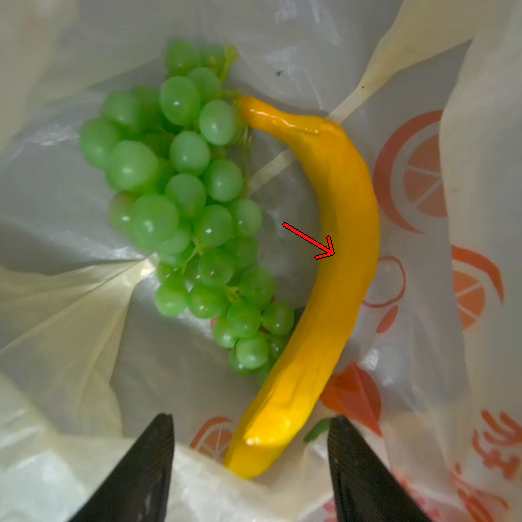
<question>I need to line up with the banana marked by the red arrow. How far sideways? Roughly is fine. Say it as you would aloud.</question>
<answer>four centimetres to the right</answer>
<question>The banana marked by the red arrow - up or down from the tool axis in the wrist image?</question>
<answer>up</answer>
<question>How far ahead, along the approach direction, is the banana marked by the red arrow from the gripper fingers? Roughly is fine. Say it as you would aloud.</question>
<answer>eight centimetres</answer>
